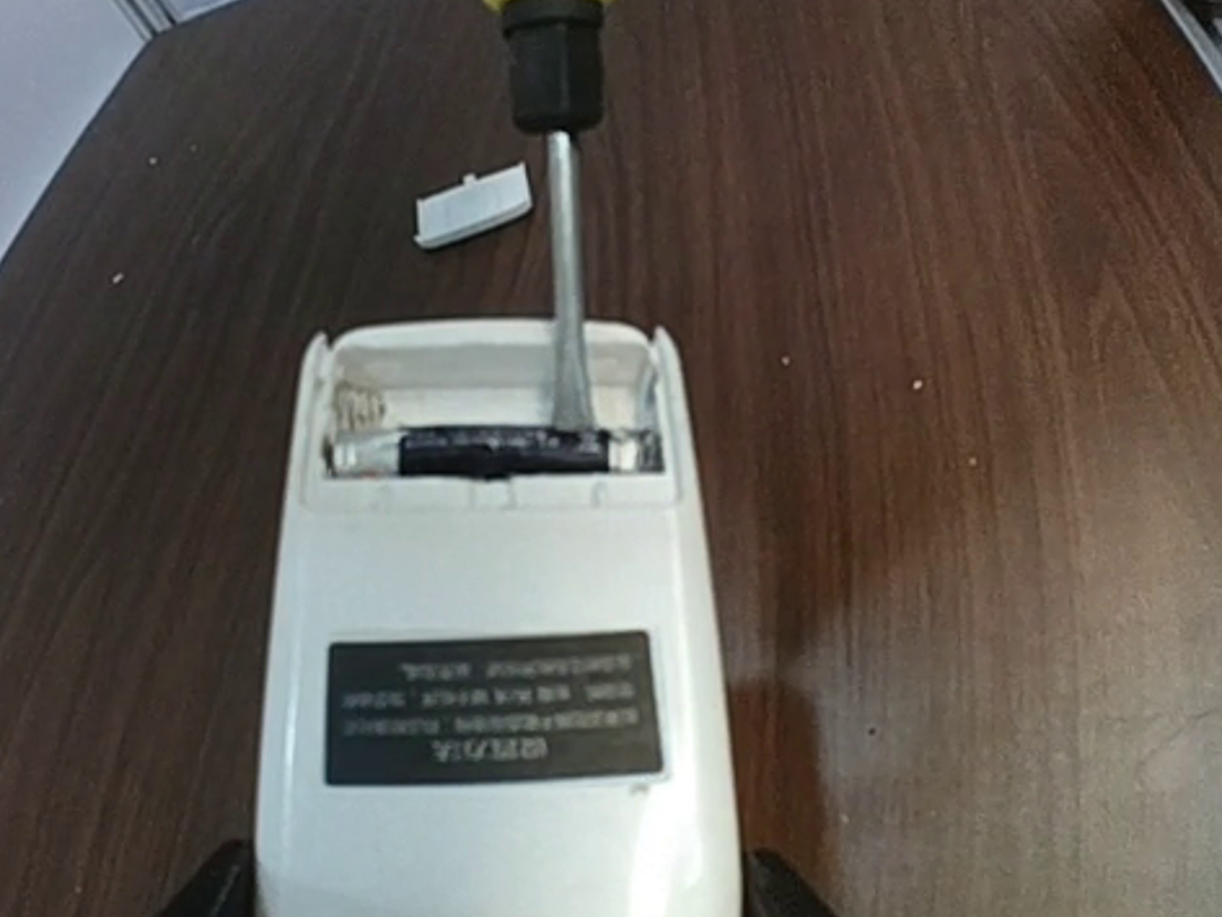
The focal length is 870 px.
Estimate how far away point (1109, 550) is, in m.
0.190
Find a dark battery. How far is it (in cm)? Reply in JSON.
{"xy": [482, 454], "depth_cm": 11.3}
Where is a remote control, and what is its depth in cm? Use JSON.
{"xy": [495, 625], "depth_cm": 9.8}
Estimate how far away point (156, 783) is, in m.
0.262
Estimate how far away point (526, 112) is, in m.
0.113
